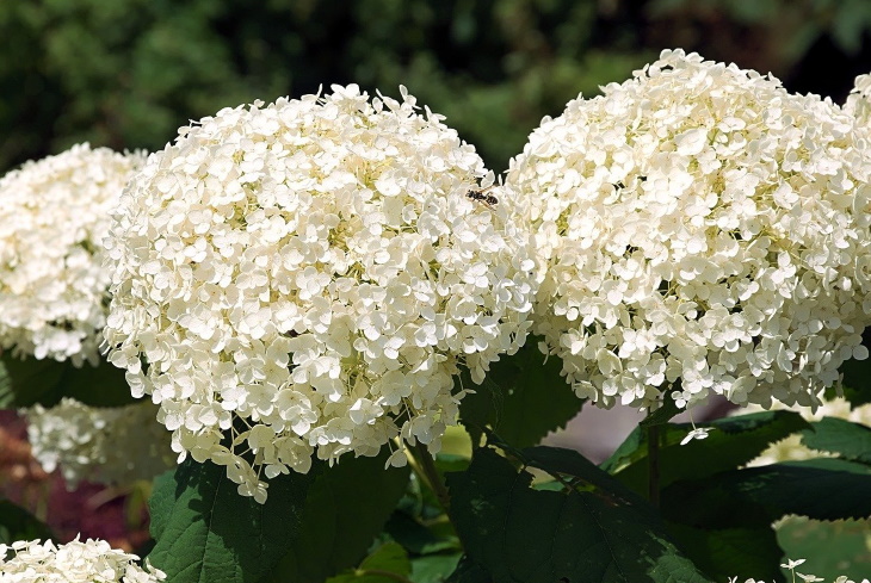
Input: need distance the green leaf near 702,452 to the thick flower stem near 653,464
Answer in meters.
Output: 0.062
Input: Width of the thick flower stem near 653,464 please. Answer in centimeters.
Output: 0.6
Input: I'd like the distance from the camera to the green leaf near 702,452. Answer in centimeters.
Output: 89.2
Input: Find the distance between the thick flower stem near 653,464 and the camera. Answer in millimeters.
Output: 838
